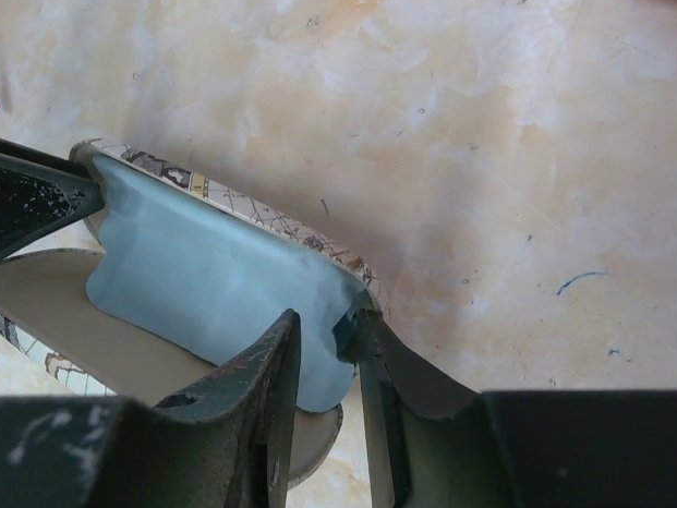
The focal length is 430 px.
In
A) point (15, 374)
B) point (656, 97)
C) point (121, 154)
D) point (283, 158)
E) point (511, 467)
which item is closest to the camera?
point (511, 467)

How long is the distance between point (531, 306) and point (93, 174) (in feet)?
0.609

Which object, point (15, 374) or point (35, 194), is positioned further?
point (15, 374)

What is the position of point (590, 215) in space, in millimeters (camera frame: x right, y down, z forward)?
(91, -14, 153)

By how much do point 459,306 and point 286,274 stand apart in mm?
69

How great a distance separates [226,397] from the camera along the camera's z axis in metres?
0.074

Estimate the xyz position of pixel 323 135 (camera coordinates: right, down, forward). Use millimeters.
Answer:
(-7, -52, 188)

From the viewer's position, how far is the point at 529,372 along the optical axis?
0.159m

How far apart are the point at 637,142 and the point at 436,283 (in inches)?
3.41

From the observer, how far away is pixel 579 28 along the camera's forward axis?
0.155 metres

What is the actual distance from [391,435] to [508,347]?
108mm

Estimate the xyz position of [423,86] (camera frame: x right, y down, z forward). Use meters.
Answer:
(0.035, -0.068, 0.174)

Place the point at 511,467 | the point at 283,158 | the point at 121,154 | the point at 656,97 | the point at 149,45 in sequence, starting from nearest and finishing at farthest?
the point at 511,467 → the point at 656,97 → the point at 121,154 → the point at 283,158 → the point at 149,45

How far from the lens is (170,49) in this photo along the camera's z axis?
8.51 inches

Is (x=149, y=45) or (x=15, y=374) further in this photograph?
(x=15, y=374)

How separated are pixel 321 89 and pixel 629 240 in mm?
136

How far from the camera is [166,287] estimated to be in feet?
0.601

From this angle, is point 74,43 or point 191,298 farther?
point 74,43

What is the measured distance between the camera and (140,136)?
222 millimetres

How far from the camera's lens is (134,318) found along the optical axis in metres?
0.185

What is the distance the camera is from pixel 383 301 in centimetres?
16.1

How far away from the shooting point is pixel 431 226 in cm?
17.2

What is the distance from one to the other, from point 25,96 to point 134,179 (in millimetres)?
141
